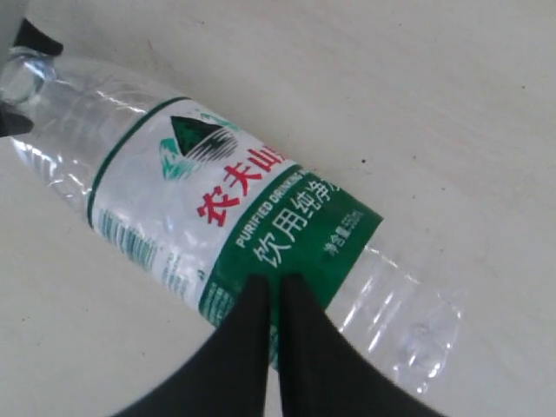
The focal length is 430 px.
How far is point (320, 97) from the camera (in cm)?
18.8
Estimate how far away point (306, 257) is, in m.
0.119
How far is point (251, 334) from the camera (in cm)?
8.4
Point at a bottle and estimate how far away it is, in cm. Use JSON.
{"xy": [205, 206], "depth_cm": 13.1}
